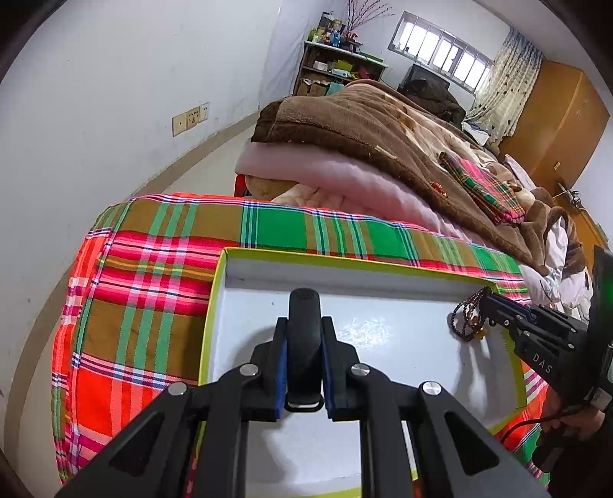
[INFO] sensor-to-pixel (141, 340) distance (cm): 12.2
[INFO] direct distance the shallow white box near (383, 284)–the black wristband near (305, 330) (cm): 10.6
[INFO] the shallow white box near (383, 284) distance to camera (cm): 18.4
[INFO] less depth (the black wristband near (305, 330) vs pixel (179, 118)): black wristband near (305, 330)
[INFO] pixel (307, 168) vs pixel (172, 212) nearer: pixel (172, 212)
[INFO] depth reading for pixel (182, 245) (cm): 17.1
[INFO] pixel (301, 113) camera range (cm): 33.7
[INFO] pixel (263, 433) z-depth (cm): 11.2
